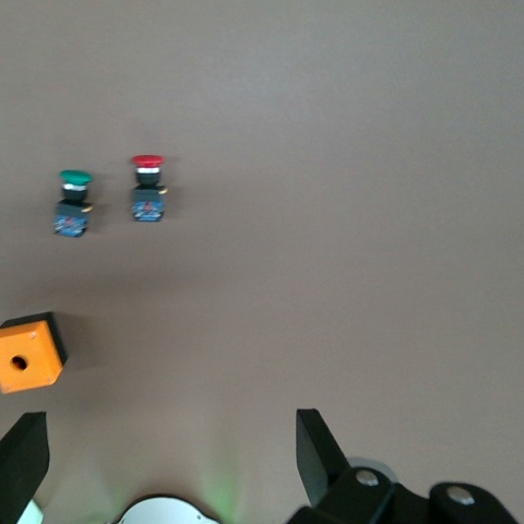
(1) What planar move lines the claw up with the red button, no forward motion in m? Digits only. Positive means right and down.
Solution: -0.05, -0.11
(2) Does the orange box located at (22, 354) lie on the left-hand or right-hand side of the gripper?
Solution: left
(3) Forward gap along the gripper's pointing direction between gripper tips and the red button in m? Digits only.
Solution: 0.37
